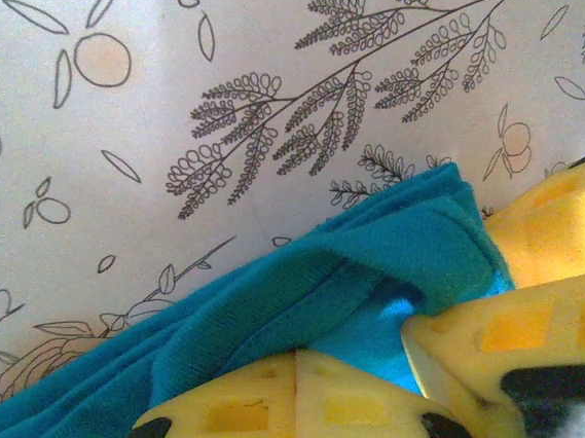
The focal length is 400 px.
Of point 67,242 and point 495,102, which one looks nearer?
point 67,242

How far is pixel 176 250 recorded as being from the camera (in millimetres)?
82

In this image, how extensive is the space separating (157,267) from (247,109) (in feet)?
0.121

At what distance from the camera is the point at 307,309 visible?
0.080 m

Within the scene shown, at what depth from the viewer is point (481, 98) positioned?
99 millimetres

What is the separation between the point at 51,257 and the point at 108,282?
11 mm

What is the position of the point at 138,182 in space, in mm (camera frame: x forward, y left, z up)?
(76, 30, 7)

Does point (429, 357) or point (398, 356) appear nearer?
point (429, 357)

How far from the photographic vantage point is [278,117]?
0.083 m

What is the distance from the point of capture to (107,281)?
0.257ft

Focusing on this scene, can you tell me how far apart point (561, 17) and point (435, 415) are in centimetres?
10.2

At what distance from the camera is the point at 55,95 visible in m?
0.069

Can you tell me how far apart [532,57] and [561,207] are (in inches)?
1.63

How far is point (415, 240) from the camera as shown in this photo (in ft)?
0.248

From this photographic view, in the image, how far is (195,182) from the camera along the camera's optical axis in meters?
0.080

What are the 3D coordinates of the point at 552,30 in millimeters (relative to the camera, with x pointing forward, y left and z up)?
(102, -66, 48)

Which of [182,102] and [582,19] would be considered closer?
[182,102]

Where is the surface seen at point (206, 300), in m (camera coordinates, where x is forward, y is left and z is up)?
(0.084, 0.018, -0.017)

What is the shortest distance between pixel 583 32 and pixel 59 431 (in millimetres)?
151

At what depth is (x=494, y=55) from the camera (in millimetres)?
98

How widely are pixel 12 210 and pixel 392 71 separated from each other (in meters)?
0.081
